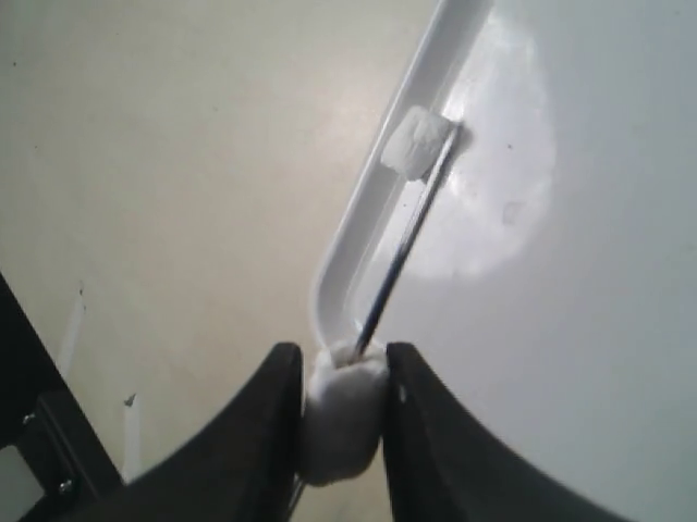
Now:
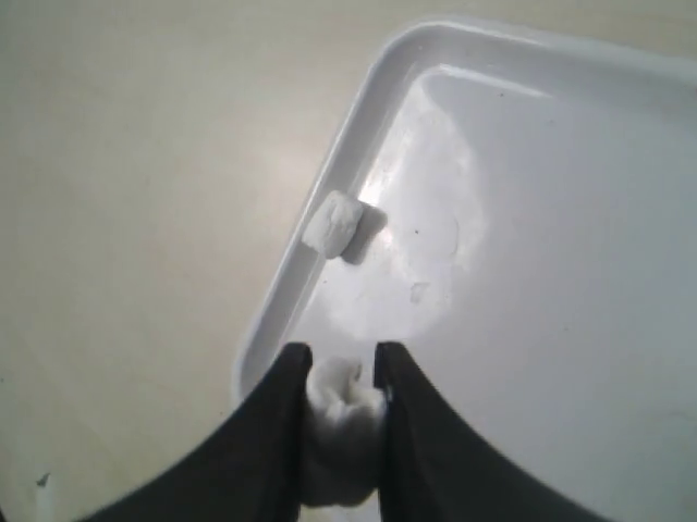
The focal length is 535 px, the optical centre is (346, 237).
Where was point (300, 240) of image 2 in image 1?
[378, 162]
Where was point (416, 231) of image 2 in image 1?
[509, 146]
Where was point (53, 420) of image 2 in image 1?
[137, 345]
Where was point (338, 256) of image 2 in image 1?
[420, 177]
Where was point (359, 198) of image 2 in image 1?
[444, 113]
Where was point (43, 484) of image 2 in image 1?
[130, 404]
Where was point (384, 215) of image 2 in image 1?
[472, 131]
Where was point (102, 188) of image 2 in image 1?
[172, 119]
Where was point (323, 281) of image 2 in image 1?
[404, 204]
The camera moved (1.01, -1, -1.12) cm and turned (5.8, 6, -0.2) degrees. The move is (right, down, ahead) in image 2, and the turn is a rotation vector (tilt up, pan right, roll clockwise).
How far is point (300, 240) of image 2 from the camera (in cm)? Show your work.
In image 1: (378, 162)
Lens distortion: small
Without the rotation = (378, 162) rotated by (-5.8, -6, 0.2) degrees = (322, 217)
Shift in y = 217 - 240 = -23 px
Pixels from centre = 217 - 237 = -20 px
Depth = (focal length · move down - pixels from centre · move ahead) / shift = (535 · (-1) - (-20) · (-1.12)) / (-23) = (-535 - 22.4) / (-23) = -557.4 / (-23) = 24.2 cm
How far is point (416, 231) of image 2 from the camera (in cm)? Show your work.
In image 1: (509, 146)
Lens distortion: small
Without the rotation = (509, 146) rotated by (-5.8, -6, 0.2) degrees = (448, 203)
Shift in x = 448 - 416 = 32 px
Pixels from centre = 448 - 346 = 102 px
Depth = (focal length · move right - pixels from centre · move ahead) / shift = (535 · 1.01 - 102 · (-1.12)) / 32 = (540.35 - (-114.24)) / 32 = 654.59 / 32 = 20.5 cm
